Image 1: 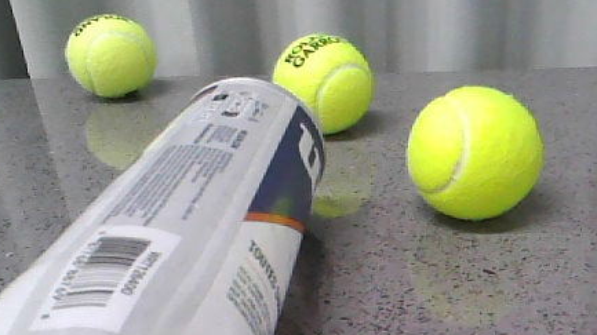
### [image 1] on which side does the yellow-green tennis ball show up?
Left

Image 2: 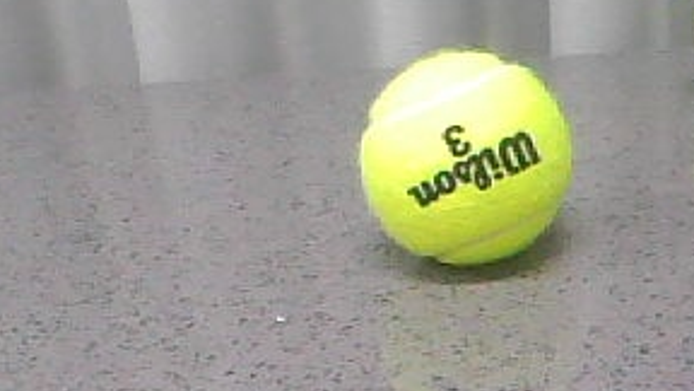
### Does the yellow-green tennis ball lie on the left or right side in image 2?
Right

